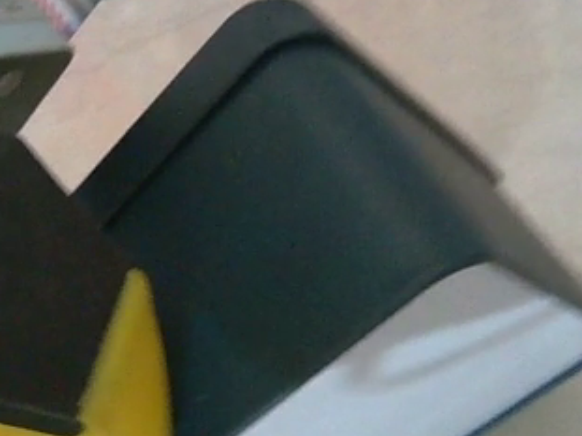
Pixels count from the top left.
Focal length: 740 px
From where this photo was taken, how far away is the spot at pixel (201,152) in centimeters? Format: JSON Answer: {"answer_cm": 15.6}
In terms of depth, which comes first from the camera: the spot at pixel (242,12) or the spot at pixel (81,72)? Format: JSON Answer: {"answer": "spot at pixel (242,12)"}
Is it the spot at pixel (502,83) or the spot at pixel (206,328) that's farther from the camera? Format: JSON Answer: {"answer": "spot at pixel (502,83)"}
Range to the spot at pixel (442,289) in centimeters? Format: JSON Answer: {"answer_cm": 13.1}
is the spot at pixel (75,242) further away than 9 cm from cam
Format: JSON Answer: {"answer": true}
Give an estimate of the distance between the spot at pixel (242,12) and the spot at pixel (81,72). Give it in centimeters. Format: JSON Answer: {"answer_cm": 53.1}
